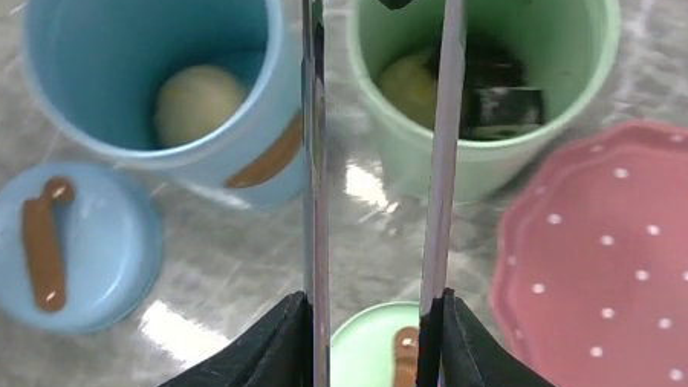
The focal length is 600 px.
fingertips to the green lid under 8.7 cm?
No.
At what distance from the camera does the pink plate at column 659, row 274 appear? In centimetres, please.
37.0 cm.
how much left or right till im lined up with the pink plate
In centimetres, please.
16.8 cm to the right.
